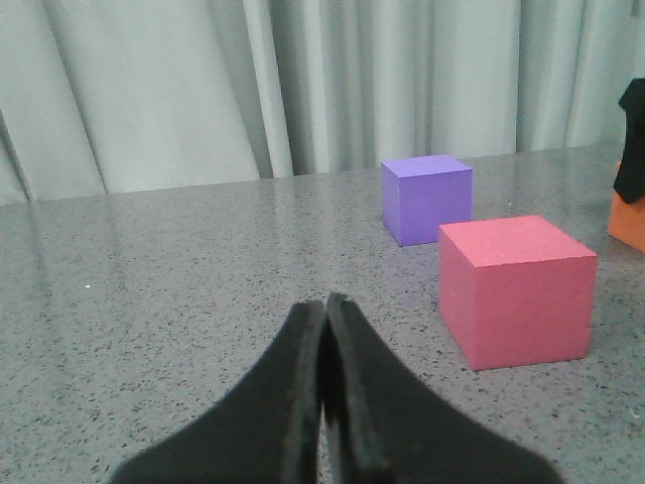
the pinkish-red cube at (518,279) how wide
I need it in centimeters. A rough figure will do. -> About 8 centimeters across.
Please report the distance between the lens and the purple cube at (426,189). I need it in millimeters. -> It's 394 millimeters away.
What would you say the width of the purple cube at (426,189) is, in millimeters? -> It measures about 76 millimeters.
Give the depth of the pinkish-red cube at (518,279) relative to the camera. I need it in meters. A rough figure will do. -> Roughly 0.24 meters.
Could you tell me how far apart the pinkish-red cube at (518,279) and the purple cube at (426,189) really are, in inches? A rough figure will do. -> 7 inches or so.
